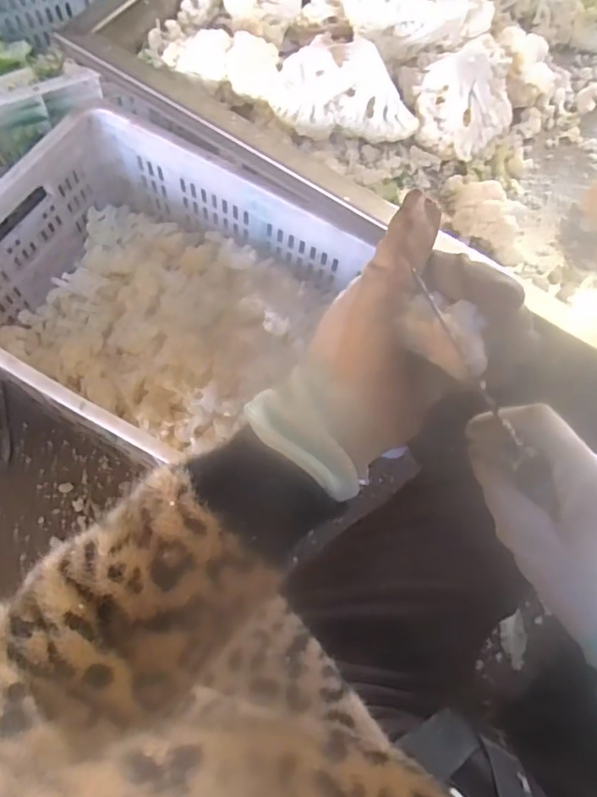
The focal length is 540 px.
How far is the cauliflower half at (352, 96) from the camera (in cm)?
48.8
